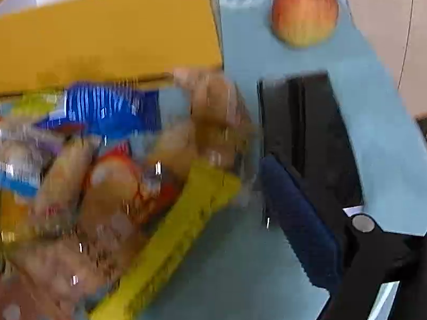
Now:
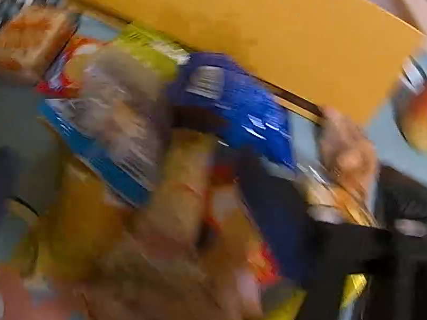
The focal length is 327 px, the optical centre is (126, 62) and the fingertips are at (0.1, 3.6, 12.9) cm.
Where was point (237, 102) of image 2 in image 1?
[85, 106]
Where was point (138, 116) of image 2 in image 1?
[24, 147]
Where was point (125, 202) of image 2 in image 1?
[26, 199]
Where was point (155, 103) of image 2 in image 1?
[42, 136]
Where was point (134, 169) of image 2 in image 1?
[24, 179]
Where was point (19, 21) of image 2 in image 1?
out of view
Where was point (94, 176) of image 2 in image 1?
[7, 193]
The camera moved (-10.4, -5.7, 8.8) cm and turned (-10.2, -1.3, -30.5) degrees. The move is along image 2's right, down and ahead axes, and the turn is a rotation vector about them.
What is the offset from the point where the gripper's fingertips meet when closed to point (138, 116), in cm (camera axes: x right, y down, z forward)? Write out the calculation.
Same point in image 1: (24, 147)
Lens distortion: too large to triangulate
Depth by eye ≈ 18.3 cm
Right of the camera = (x − centre x) × depth / focal length = (138 − 126) × 18.3 / 327 = 0.7 cm
Down from the camera = (y − centre y) × depth / focal length = (116 − 62) × 18.3 / 327 = 3.0 cm
From the fingertips = (right, down, depth) − fingertips = (0.7, 3.0, 18.3) − (0.1, 3.6, 12.9) = (0.6, -0.6, 5.4) cm
Would closing now pinch that exact spot? no
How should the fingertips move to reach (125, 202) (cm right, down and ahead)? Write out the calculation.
Same point in image 1: (26, 199)
Lens distortion: large, but it has little effect on this depth
With the camera's turn undone = (26, 199) rotated by (10.2, 1.3, 30.5) degrees = (-1, 73)
Shift in y = 73 − 202 = -129 px
Pixels from centre = 73 − 62 = 11 px
Depth = (focal length × move down − pixels from centre × move ahead) / shift = (327 × (-5.7) − 11 × 8.8) / (-129) = (-1863.9 − 96.8) / (-129) = -1960.7 / (-129) = 15.2 cm
Right of the camera ≈ -0.1 cm
Down from the camera ≈ 7.0 cm
From the fingertips = (right, down, depth) − fingertips = (-0.1, 7.0, 15.2) − (0.1, 3.6, 12.9) = (-0.2, 3.4, 2.3) cm
Would closing now pinch that exact spot? no
